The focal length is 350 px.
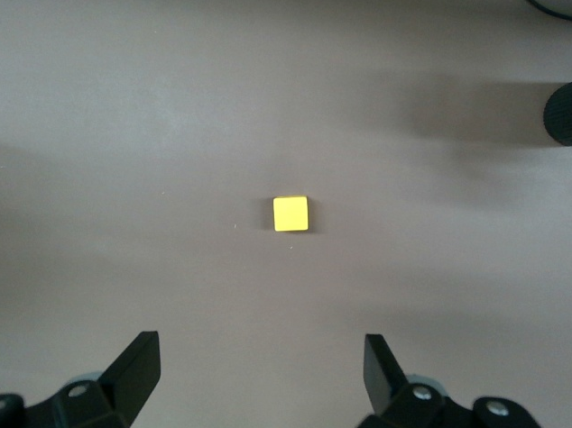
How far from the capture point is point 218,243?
1.910 ft

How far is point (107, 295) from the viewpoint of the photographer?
1.981 feet

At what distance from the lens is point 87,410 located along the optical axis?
0.325 ft

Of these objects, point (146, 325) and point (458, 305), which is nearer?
point (458, 305)

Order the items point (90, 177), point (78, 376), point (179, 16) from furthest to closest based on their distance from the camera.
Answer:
point (78, 376)
point (90, 177)
point (179, 16)

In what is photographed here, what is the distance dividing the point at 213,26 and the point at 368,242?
0.423 metres

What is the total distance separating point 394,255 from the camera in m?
0.566

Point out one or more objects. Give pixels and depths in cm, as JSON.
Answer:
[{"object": "block", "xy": [290, 214], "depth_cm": 52.3}]

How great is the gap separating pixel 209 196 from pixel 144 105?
181mm

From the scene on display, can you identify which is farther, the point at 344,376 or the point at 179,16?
the point at 344,376

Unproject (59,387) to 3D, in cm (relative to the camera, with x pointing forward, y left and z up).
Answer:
(62.7, 40.9, -31.6)

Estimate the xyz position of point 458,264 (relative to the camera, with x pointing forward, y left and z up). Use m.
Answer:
(0.561, -0.280, -0.082)

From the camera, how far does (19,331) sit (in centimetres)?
62.1

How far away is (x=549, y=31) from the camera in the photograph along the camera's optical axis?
0.517m

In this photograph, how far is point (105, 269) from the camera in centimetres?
59.9

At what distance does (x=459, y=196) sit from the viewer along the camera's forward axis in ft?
1.803

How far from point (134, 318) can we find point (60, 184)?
0.857ft

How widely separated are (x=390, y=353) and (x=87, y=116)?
61.5cm
